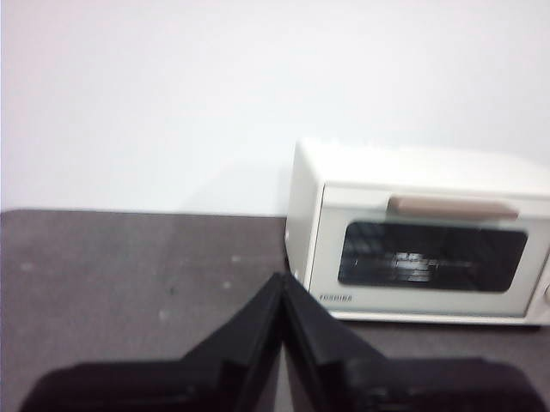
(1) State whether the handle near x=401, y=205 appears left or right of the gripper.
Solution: Right.
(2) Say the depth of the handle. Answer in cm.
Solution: Around 41.1 centimeters.
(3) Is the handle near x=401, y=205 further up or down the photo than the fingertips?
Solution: Up.
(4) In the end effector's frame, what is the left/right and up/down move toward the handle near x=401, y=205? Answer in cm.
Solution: Right by 12.5 centimeters, then down by 7.2 centimeters.
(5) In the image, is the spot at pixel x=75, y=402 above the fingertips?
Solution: No.
